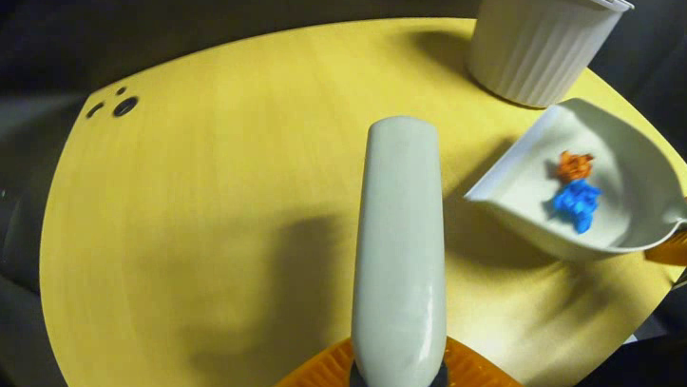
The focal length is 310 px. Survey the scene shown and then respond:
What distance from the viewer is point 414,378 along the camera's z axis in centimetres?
8.8

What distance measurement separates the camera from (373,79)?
36.8 centimetres

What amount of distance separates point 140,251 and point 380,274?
0.275 meters

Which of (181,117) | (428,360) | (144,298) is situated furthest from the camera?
(181,117)

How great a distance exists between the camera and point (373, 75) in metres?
0.372

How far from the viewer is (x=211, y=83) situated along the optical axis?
0.387 m

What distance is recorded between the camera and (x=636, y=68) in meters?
0.398

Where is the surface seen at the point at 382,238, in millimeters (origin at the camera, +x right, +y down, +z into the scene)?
(15, 20, 119)

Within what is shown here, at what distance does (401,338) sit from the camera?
0.316 feet

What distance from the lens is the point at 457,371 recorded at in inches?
3.68

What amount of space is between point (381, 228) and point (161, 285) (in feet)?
0.797

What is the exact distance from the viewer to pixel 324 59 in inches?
15.70

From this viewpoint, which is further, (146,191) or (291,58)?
(291,58)

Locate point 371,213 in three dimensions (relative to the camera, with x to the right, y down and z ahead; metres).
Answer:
(0.011, 0.009, 0.126)

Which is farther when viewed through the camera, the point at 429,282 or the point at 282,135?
the point at 282,135

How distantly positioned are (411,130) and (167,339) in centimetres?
28.0

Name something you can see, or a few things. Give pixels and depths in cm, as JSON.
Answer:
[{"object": "small white plastic broom", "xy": [397, 251], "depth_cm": 11.5}]

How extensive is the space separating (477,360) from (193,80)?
496 mm
